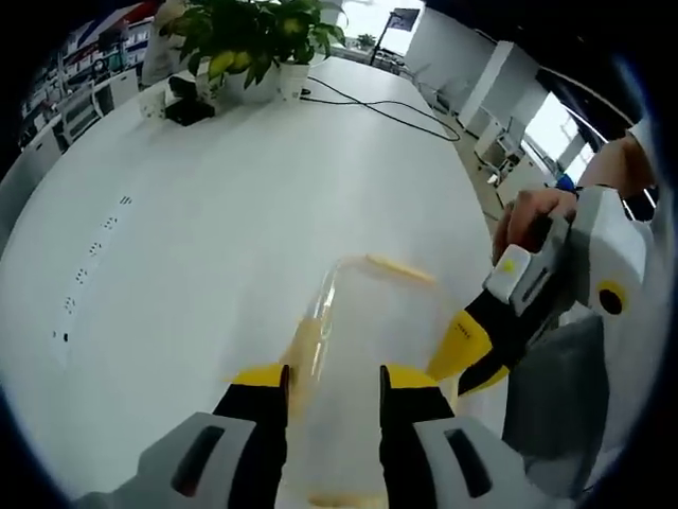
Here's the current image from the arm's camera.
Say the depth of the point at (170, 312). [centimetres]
Roughly 16.8 cm.
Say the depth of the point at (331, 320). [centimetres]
Roughly 20.8 cm.
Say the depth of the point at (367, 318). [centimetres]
Roughly 21.8 cm.
